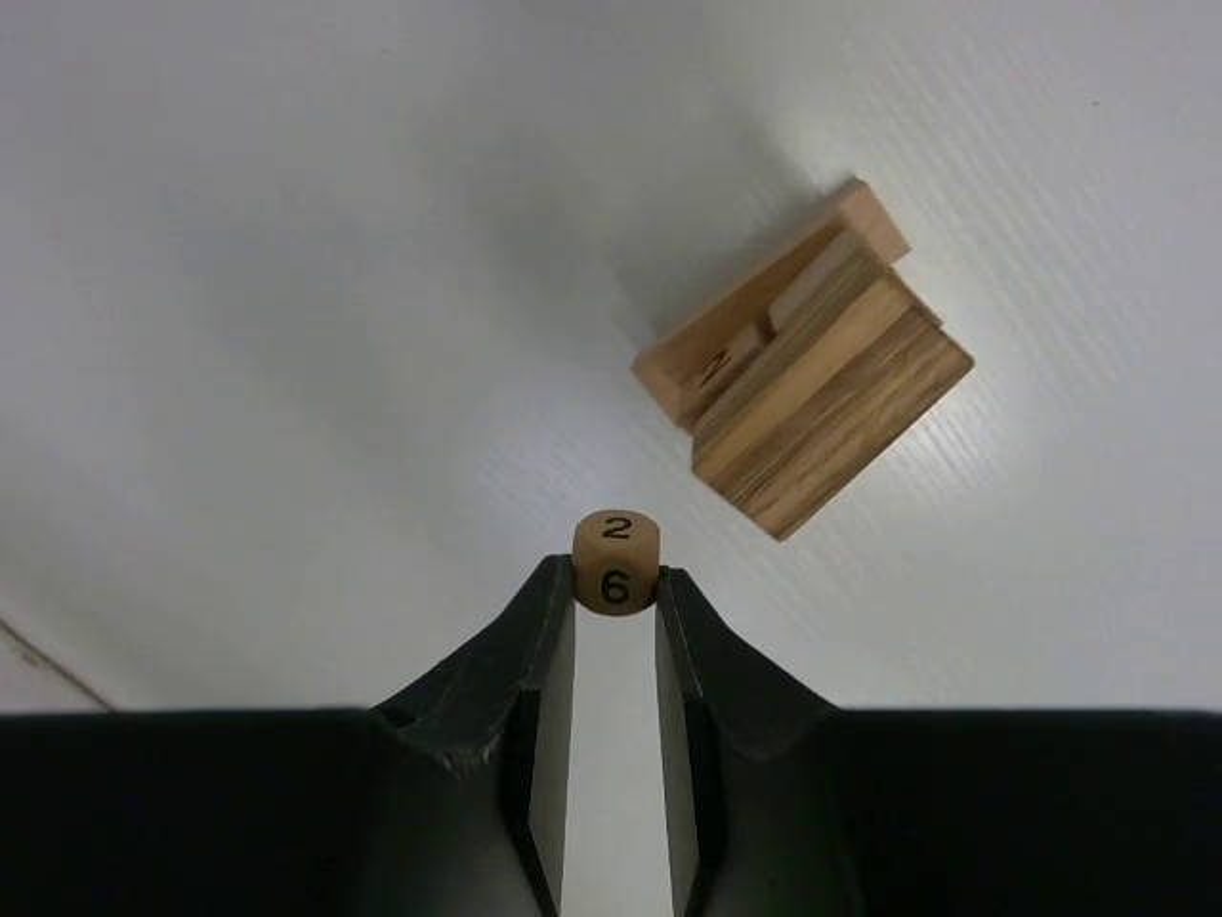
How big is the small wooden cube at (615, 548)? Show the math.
Physical size: about 2.0 cm
Opposite edges: (615, 511), (615, 616)
Size in pixels = 616 - 511 = 105 px
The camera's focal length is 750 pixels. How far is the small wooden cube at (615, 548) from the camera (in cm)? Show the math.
Distance from the camera = focal length * physical size / size in pixels = 750 * 2.0 / 105 = 14.3 cm
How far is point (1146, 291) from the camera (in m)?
0.230
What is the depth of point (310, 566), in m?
0.303
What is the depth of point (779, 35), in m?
0.212
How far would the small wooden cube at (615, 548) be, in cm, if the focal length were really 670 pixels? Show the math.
Distance from the camera = focal length * physical size / size in pixels = 670 * 2.0 / 105 = 12.8 cm
